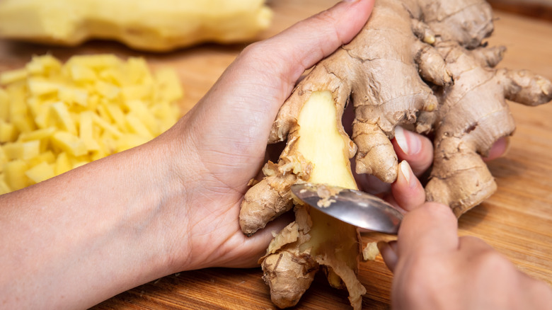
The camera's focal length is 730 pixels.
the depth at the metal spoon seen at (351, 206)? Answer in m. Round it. 0.30 meters
